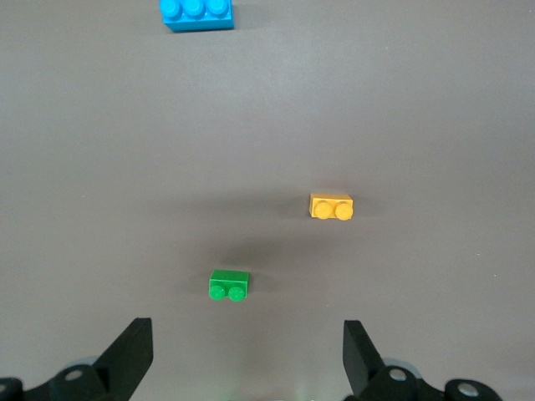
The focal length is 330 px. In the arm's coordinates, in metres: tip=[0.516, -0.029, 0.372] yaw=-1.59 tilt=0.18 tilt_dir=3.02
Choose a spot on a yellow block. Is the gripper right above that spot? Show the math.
Yellow block: pixel (326, 205)
Going straight down, the gripper lands at: (267, 180)
Gap right in the picture ≈ 0.089 m
Gap up in the picture ≈ -0.030 m
Picture right, in the arm's axes = (cos(yaw), sin(yaw)) = (cos(-1.59), sin(-1.59)) = (-0.019, -1.000)
Picture up, in the arm's axes = (-sin(yaw), cos(yaw)) = (1.000, -0.019)
Move = gap right · picture right + gap up · picture up = 0.089 · (-0.019, -1.000) + (-0.030) · (1.000, -0.019) = (-0.032, -0.088) m
New position = tip + move = (0.516, -0.029) + (-0.032, -0.088) = (0.484, -0.117) m
Distance to move = √((-0.032)² + (-0.088)²) = 0.094 m
Lined up (within 0.02 m)? 0.094 ≥ 0.02, so no
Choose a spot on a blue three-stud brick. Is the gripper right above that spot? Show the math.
Blue three-stud brick: pixel (182, 16)
Going straight down, the gripper lands at: (267, 180)
Gap right in the picture ≈ -0.111 m
Gap up in the picture ≈ 0.235 m
Picture right, in the arm's axes = (cos(yaw), sin(yaw)) = (cos(-1.59), sin(-1.59)) = (-0.019, -1.000)
Picture up, in the arm's axes = (-sin(yaw), cos(yaw)) = (1.000, -0.019)
Move = gap right · picture right + gap up · picture up = -0.111 · (-0.019, -1.000) + 0.235 · (1.000, -0.019) = (0.237, 0.107) m
New position = tip + move = (0.516, -0.029) + (0.237, 0.107) = (0.753, 0.078) m
Distance to move = √(0.237² + 0.107²) = 0.260 m
Lined up (within 0.02 m)? 0.260 ≥ 0.02, so no
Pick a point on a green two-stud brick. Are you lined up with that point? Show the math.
Green two-stud brick: pixel (227, 283)
Going straight down, the gripper lands at: (267, 180)
Gap right in the picture ≈ -0.069 m
Gap up in the picture ≈ -0.162 m
Picture right, in the arm's axes = (cos(yaw), sin(yaw)) = (cos(-1.59), sin(-1.59)) = (-0.019, -1.000)
Picture up, in the arm's axes = (-sin(yaw), cos(yaw)) = (1.000, -0.019)
Move = gap right · picture right + gap up · picture up = -0.069 · (-0.019, -1.000) + (-0.162) · (1.000, -0.019) = (-0.161, 0.072) m
New position = tip + move = (0.516, -0.029) + (-0.161, 0.072) = (0.355, 0.043) m
Distance to move = √((-0.161)² + 0.072²) = 0.176 m
Lined up (within 0.02 m)? 0.176 ≥ 0.02, so no
